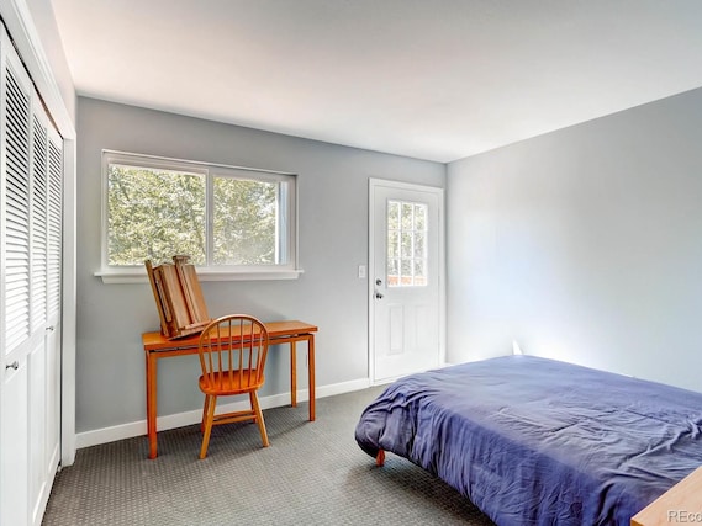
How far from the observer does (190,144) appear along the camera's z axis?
3.05 m

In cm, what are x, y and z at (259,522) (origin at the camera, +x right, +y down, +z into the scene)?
(-43, 123, 190)

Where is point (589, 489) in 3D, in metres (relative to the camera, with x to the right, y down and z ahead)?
(0.82, 0.78, 1.39)

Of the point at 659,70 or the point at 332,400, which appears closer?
the point at 659,70

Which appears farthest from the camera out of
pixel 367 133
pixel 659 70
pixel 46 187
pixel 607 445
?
pixel 367 133

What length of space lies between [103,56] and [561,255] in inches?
136

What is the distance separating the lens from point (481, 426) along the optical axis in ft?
5.98

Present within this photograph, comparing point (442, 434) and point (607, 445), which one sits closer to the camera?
point (607, 445)

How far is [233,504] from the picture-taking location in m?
2.05

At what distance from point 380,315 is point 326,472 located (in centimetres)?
182

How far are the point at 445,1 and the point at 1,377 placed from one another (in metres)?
2.12

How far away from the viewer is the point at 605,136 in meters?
3.02

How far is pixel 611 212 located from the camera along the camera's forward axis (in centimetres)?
300

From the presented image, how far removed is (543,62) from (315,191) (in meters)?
2.00

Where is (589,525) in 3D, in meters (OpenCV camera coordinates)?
(0.80, 0.89, 1.36)

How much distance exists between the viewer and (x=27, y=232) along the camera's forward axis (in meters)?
1.57

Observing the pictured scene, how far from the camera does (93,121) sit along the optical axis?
2704 mm

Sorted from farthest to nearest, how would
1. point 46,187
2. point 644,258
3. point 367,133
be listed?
point 367,133 > point 644,258 > point 46,187

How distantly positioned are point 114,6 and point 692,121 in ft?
10.9

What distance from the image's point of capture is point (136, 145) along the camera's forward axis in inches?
112

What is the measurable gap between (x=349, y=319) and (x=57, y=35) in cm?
283

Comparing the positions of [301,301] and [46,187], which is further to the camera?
[301,301]

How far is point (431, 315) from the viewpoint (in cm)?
432
